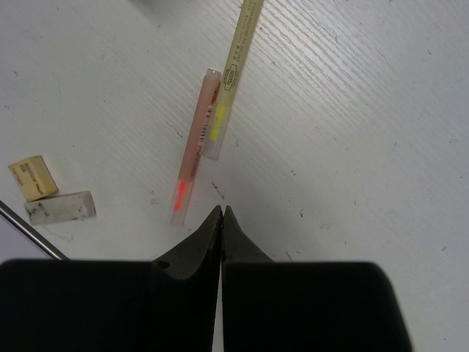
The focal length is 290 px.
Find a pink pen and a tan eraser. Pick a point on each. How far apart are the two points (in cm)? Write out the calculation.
Pink pen: at (210, 84), depth ≈ 19.5 cm
Tan eraser: at (31, 175), depth ≈ 22.3 cm
Gap across the image ≈ 15.6 cm
Depth gap = 22.3 - 19.5 = 2.8 cm
Total distance = √(gap across the image² + depth gap²) = √(15.6² + 2.8²) = 15.8 cm
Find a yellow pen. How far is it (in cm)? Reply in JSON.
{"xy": [225, 103], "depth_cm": 19.6}
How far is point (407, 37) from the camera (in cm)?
18.1
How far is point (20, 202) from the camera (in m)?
0.245
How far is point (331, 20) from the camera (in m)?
0.183
